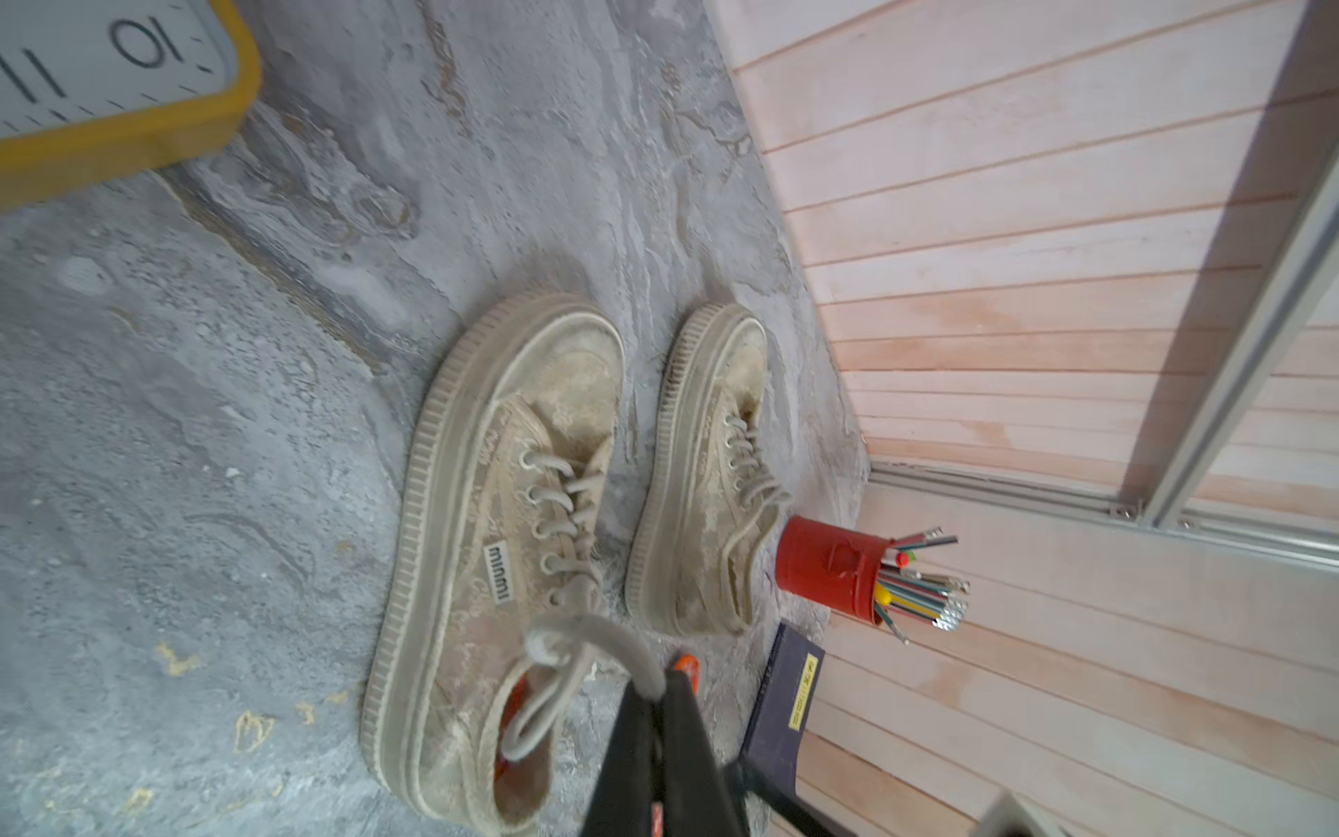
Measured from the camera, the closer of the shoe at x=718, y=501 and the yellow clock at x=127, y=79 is the yellow clock.
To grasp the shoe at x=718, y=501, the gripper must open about 93 mm.
